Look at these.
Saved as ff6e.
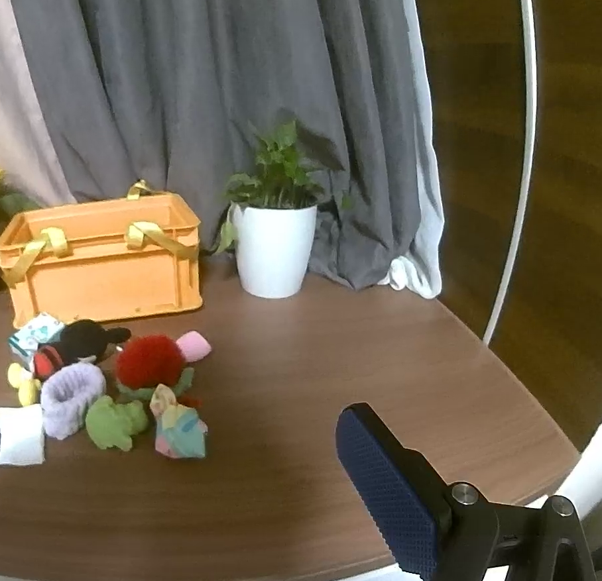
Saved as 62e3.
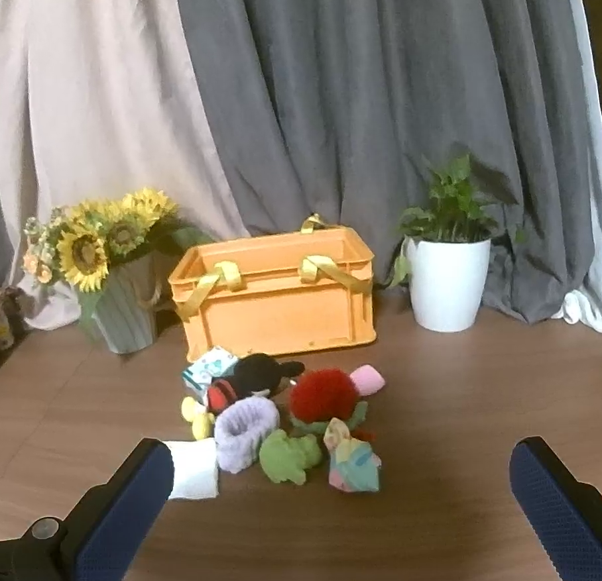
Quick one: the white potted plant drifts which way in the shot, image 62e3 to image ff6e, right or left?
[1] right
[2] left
[2]

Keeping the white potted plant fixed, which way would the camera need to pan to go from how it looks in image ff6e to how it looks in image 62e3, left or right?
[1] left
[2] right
[1]

